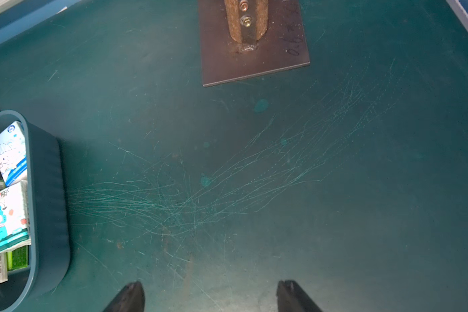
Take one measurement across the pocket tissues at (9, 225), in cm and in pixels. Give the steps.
Real size: about 7.7 cm
Endpoints: (7, 187), (11, 250)
Apparent size = sqrt((11 - 7)^2 + (250 - 187)^2) = 63 px
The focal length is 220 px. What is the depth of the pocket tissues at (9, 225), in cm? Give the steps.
Distance from the camera = focal length * real size / apparent size = 220 * 7.7 / 63 = 26.9 cm
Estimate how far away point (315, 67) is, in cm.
29.2
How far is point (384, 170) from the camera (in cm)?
24.8
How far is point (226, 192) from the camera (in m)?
0.28
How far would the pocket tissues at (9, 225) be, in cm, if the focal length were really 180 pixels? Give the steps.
Distance from the camera = focal length * real size / apparent size = 180 * 7.7 / 63 = 22.0 cm
